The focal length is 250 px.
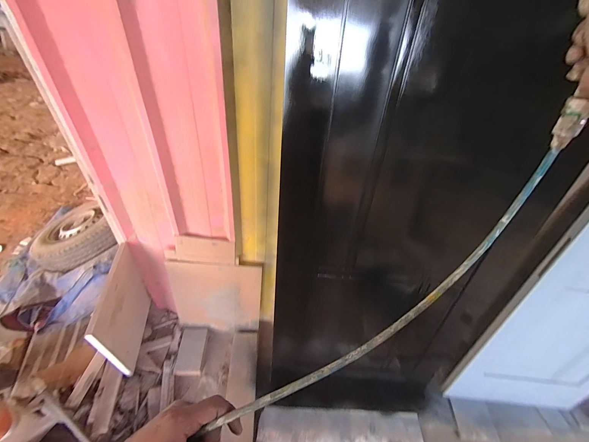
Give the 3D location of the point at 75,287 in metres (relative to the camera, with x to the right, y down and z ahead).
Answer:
(-1.277, 0.386, 1.453)

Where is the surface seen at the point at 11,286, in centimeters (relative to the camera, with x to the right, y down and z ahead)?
(-191.1, 44.4, 168.0)

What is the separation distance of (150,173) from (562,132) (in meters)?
1.111

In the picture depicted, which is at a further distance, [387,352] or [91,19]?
[387,352]

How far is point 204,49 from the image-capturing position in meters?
0.695

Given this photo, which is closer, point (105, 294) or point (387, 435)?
point (105, 294)

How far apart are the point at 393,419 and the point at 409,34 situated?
5.391 ft

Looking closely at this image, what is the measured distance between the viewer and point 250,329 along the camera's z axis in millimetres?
1527

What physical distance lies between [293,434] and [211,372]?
542 millimetres

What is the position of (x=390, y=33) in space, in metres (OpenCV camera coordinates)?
(0.205, -0.400, 0.535)

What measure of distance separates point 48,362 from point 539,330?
244.2 cm

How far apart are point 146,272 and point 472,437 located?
6.198 feet

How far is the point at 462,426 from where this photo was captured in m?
1.314

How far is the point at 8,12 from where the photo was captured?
645 millimetres

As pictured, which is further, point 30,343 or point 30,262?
point 30,262

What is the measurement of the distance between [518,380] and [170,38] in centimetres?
191.0

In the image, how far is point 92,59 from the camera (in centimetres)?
70.9

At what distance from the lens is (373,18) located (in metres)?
0.519

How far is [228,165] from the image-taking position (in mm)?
883

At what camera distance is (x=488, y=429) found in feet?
4.214

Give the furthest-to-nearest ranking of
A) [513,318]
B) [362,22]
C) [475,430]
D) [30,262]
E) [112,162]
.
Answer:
[30,262] > [475,430] > [513,318] > [112,162] > [362,22]

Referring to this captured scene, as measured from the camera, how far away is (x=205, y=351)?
4.867 feet

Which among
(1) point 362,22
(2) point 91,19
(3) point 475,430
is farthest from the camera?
(3) point 475,430
